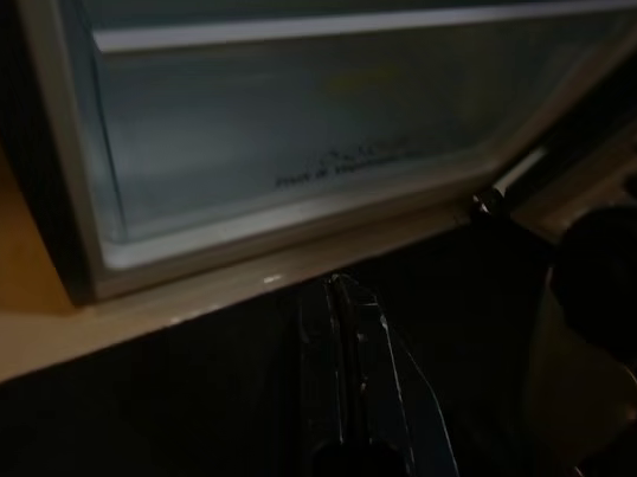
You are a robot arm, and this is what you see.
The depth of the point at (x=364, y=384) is 0.07 metres.
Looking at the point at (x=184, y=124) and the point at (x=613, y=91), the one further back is the point at (x=613, y=91).
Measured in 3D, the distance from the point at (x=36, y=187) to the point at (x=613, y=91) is 0.52 metres.
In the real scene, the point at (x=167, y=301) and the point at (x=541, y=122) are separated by 0.46 metres, point to point.
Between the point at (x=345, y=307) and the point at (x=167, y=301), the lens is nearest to the point at (x=345, y=307).
